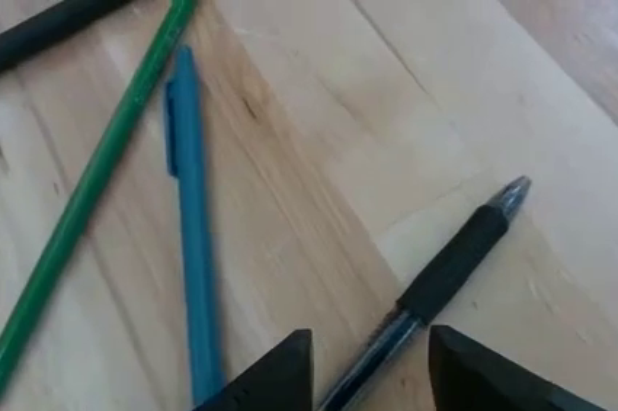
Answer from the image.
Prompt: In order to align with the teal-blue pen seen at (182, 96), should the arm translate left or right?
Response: left

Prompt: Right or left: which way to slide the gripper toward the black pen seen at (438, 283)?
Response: right

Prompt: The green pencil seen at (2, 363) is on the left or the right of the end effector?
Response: left

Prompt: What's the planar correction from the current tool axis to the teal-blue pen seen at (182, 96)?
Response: 6.1 cm left / 5.5 cm up

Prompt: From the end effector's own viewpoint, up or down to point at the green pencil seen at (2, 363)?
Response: down

